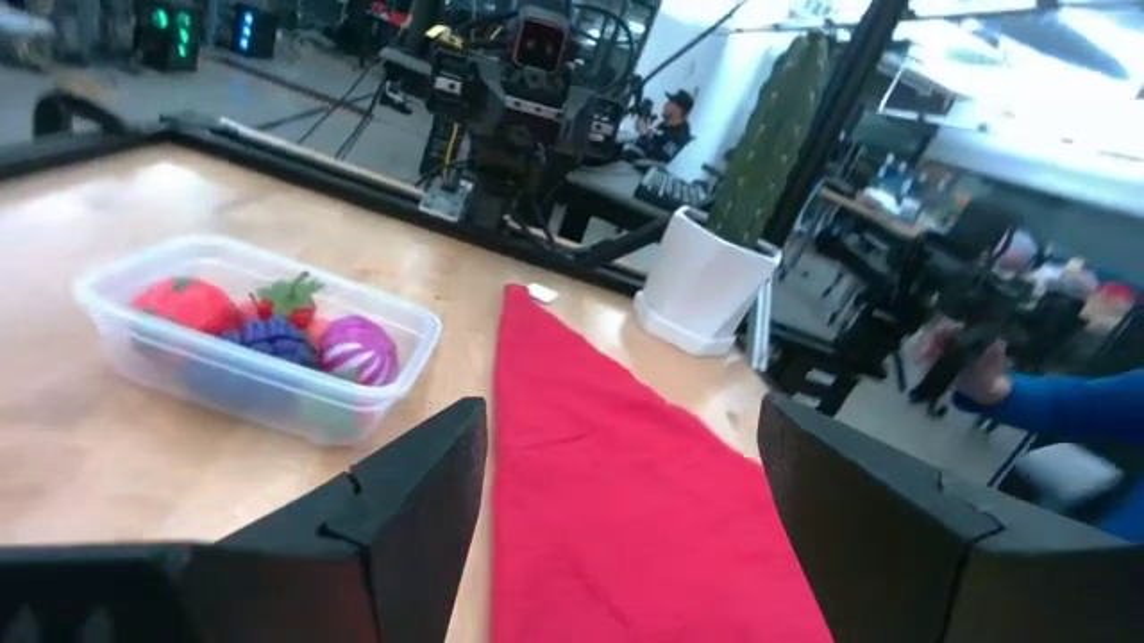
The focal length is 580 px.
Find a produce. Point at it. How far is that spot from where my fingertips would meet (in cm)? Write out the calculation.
Where the fingertips would meet: at (630, 428), depth ≈ 11.0 cm
Produce: at (283, 300), depth ≈ 35.0 cm
Forward = object depth - fingertip depth = 35.0 - 11.0 = 24.0 cm
Right of the fingertips ≈ -18.8 cm
Down from the fingertips ≈ -3.5 cm
Total distance = √(forward² + right² + down²) = √(24.0² + (-18.8)² + (-3.5)²) = 30.7 cm
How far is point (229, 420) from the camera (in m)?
0.309
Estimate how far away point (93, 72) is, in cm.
308.6
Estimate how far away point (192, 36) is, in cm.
349.4
